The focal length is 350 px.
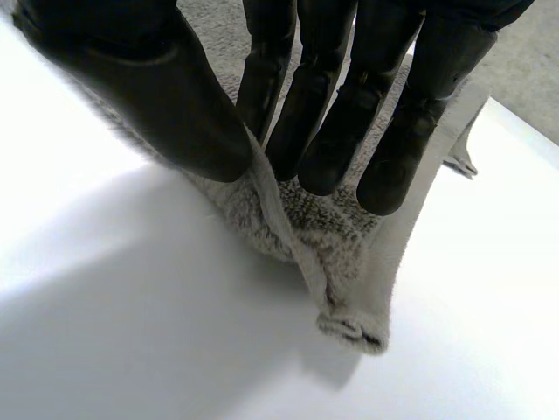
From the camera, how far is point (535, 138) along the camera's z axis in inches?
20.57

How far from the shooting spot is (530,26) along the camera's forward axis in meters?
0.516

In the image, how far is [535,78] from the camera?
20.88 inches

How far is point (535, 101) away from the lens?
21.22 inches

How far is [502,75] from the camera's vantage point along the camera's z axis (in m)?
0.555

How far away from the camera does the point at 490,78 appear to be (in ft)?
1.858

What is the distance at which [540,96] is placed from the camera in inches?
21.03

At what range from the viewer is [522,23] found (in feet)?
1.703
